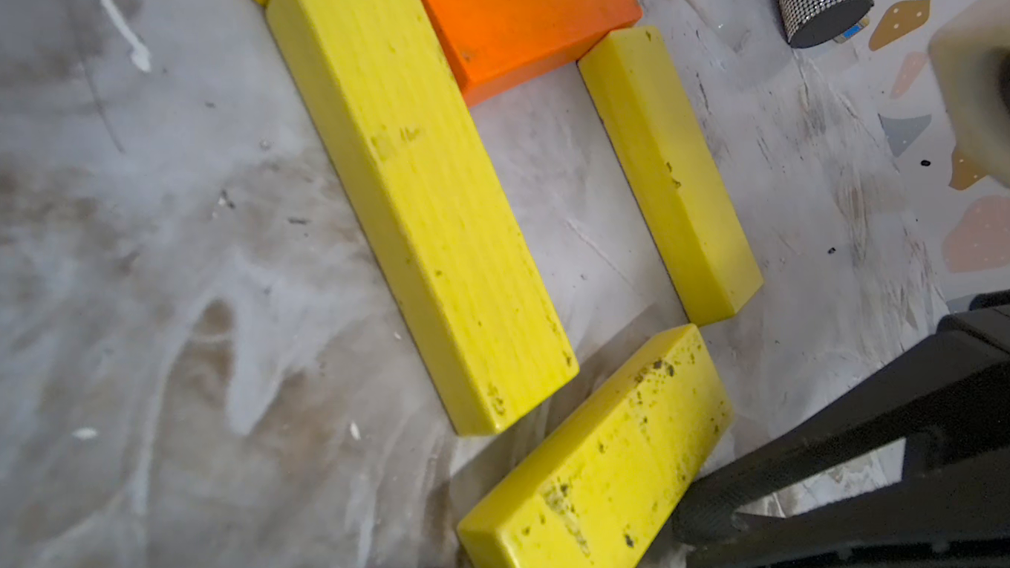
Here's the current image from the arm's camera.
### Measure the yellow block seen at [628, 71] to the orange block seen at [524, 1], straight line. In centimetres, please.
About 4.1 cm, straight-line.

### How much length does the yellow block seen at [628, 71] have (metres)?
0.087 m end to end.

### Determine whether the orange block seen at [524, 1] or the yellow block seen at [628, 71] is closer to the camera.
The orange block is nearer.

